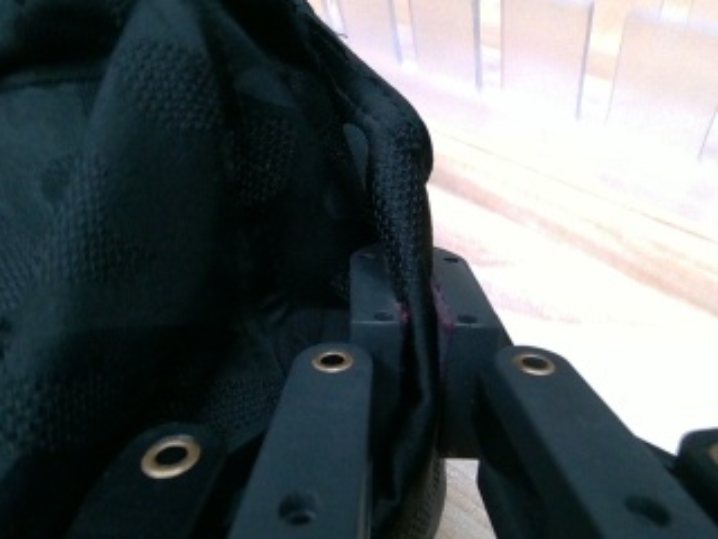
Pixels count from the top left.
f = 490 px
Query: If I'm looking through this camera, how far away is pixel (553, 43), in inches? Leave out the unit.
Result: 7.2
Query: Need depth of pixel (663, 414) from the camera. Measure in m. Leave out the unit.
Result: 0.135
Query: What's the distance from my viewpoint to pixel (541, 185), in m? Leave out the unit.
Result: 0.192
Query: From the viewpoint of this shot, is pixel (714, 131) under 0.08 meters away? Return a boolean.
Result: false
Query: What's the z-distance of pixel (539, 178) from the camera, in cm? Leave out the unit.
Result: 19.4
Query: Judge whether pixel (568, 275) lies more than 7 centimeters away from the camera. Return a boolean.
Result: true
